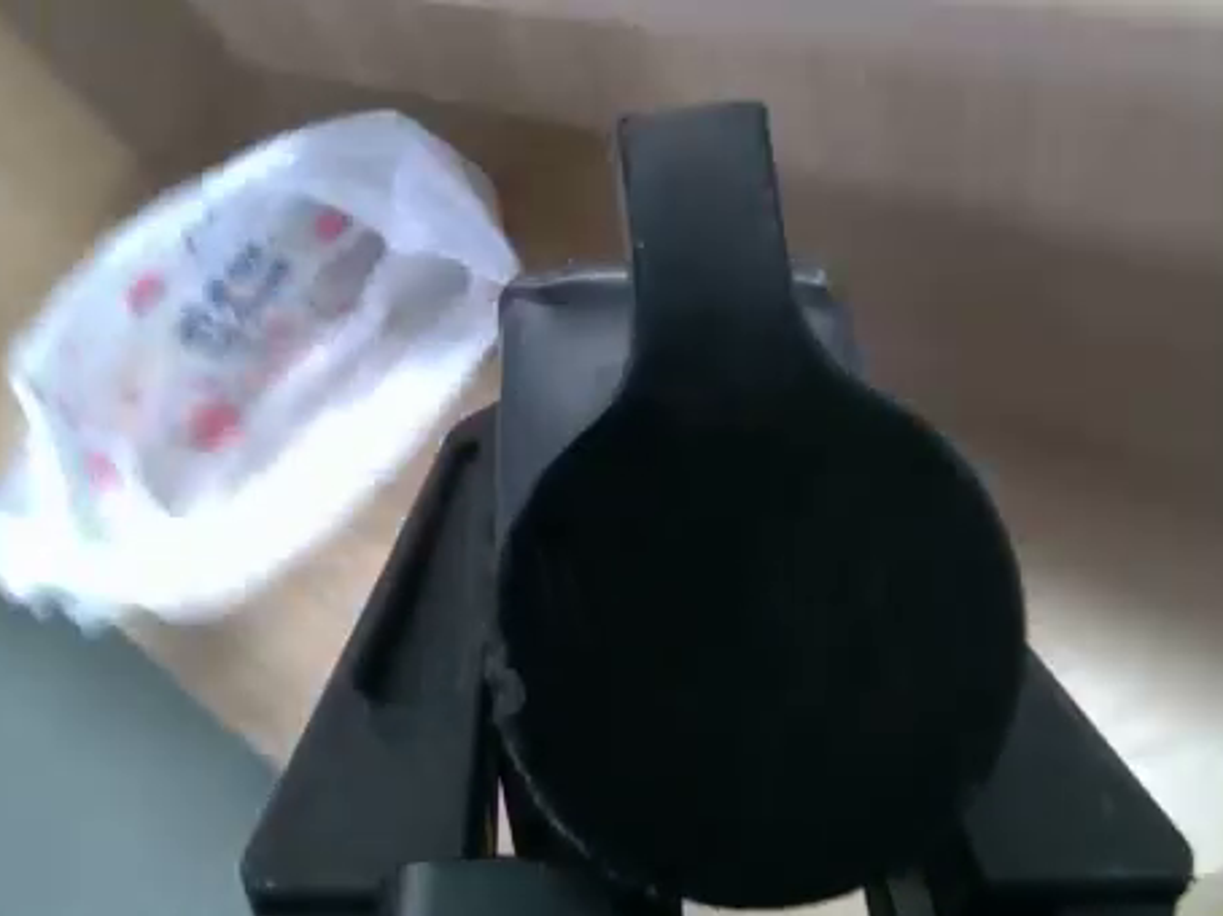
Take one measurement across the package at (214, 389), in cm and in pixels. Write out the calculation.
Actual size: about 34.5 cm
Endpoints: (10, 594), (452, 152)
Size in the image = sqrt((452 - 10)^2 + (594 - 152)^2) = 625 px
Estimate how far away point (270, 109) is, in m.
0.843
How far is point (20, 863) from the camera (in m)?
1.187
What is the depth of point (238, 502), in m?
0.593
